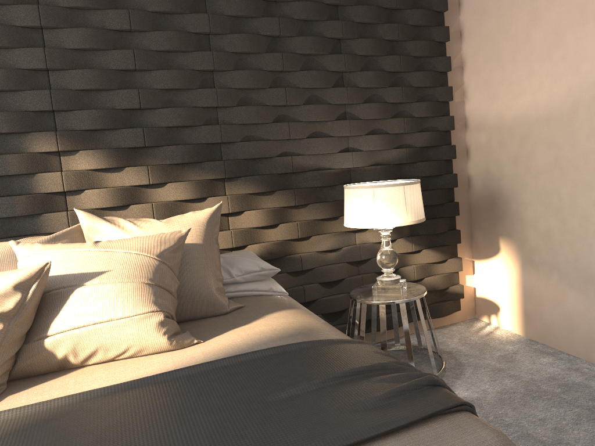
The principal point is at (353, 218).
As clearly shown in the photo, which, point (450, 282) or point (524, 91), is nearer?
point (524, 91)

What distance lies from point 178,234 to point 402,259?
1.75 m

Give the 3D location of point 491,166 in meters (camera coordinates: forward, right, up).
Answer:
(3.48, 0.94, 0.35)

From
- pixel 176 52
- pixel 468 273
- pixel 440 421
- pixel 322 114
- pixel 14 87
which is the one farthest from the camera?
pixel 468 273

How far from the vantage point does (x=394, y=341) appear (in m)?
3.30

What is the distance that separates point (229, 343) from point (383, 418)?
2.59 ft

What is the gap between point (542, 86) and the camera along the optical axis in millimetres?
2987

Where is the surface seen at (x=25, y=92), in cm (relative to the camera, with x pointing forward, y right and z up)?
(246, -157, 61)

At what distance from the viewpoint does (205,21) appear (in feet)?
9.11

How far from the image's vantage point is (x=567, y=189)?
114 inches

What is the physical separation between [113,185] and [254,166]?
0.76 meters

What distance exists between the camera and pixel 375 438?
1.20 m

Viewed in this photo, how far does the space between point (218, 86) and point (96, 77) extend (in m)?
0.62

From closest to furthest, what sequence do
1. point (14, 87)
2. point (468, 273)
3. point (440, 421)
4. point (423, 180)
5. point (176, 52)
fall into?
point (440, 421) → point (14, 87) → point (176, 52) → point (423, 180) → point (468, 273)

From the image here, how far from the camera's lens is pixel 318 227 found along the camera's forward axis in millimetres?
3174

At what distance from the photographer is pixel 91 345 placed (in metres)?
1.69

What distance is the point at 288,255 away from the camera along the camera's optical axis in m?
3.10

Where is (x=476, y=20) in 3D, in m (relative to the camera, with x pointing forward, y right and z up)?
(3.44, 0.83, 1.33)

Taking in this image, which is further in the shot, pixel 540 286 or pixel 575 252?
pixel 540 286

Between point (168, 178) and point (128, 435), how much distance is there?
178cm

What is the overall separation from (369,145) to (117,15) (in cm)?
157

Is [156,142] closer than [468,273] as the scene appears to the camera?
Yes

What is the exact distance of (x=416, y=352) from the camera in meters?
3.24
